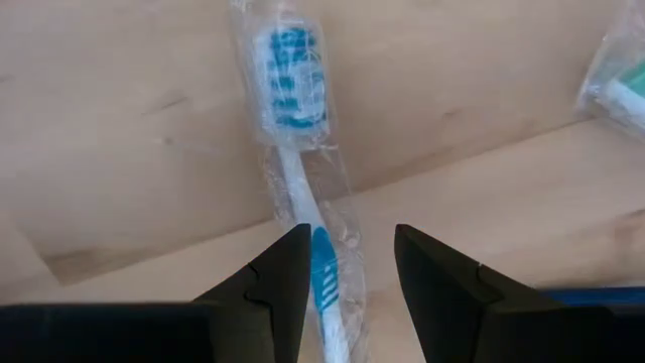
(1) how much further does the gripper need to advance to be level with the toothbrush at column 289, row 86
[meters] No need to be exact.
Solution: Close to 0.01 m.
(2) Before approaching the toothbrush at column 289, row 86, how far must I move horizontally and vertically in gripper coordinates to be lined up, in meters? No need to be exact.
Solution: It's 0.02 m left and 0.05 m up.
